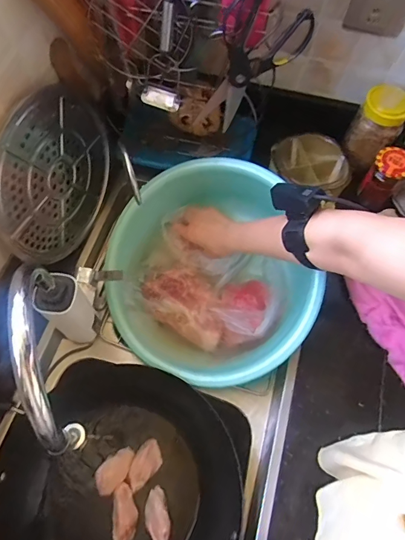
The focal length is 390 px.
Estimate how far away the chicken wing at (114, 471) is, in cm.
64.0
